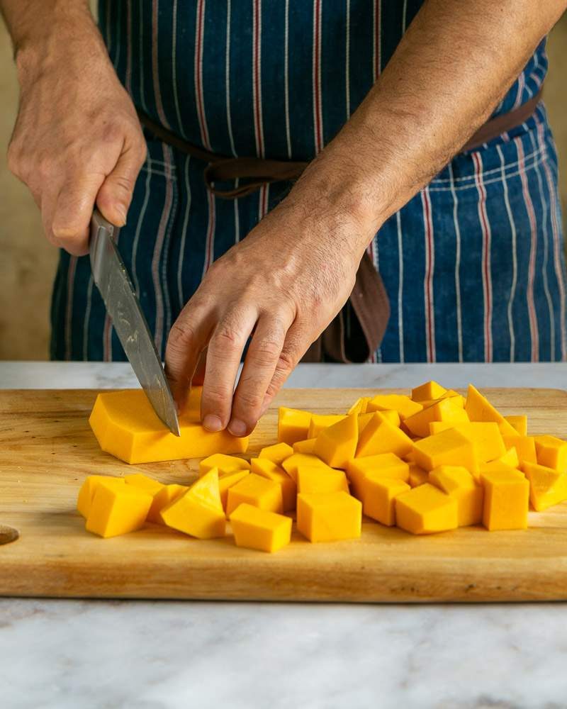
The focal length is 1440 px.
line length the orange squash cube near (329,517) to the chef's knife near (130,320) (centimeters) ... 20
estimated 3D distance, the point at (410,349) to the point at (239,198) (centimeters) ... 17
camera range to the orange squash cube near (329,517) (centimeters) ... 74
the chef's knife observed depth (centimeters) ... 86
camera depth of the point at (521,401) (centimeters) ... 94
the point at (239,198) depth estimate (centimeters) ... 106
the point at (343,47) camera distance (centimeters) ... 101
